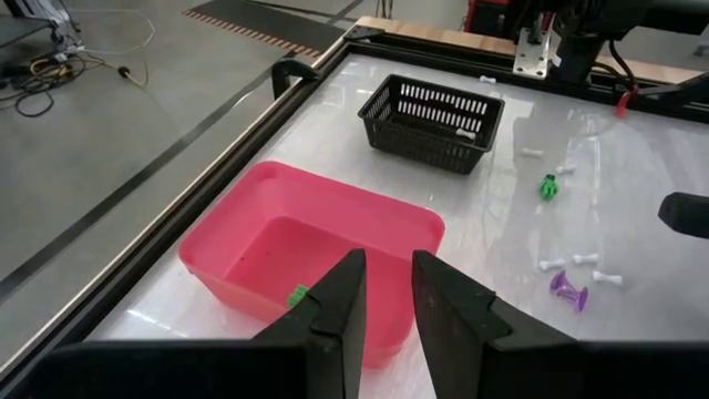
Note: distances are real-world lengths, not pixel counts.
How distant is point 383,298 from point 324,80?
38.5 centimetres

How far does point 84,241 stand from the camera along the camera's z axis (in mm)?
1403

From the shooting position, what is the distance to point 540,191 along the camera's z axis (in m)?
0.41

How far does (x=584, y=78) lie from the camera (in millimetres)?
542

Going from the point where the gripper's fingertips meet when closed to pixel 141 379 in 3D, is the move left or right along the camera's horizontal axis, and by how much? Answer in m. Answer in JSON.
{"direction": "left", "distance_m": 0.032}

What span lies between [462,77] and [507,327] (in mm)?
593

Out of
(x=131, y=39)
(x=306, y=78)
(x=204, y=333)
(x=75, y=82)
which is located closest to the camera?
(x=204, y=333)

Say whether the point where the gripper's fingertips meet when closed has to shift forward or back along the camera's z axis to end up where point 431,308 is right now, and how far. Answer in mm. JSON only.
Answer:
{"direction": "back", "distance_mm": 27}

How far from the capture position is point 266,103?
205.8 centimetres

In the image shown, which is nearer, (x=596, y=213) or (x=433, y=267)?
(x=433, y=267)

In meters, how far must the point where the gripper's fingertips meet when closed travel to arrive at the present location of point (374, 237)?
0.24

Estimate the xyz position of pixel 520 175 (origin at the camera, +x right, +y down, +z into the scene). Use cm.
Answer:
(19.5, -3.3, 42.9)

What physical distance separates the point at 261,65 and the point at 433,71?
2.03 meters

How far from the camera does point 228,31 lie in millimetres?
2709

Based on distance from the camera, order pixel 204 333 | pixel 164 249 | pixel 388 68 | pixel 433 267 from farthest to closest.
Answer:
1. pixel 388 68
2. pixel 164 249
3. pixel 204 333
4. pixel 433 267

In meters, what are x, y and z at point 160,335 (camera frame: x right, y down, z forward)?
(-0.164, 0.110, 0.294)

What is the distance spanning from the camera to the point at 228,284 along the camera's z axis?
25.5 centimetres

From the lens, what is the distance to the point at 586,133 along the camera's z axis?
487 mm

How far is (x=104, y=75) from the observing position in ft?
7.42

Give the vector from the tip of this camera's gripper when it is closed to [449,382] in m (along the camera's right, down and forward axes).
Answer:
(0.009, 0.018, -0.036)

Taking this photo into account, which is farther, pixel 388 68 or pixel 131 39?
pixel 131 39

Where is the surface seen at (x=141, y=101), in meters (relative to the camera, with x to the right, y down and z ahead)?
(-1.261, -0.591, 2.073)

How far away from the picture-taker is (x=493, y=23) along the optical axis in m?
2.26

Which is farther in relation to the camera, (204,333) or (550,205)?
(550,205)

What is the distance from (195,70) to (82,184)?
3.502 ft

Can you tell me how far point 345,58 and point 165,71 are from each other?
2160mm

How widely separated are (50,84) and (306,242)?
2.69m
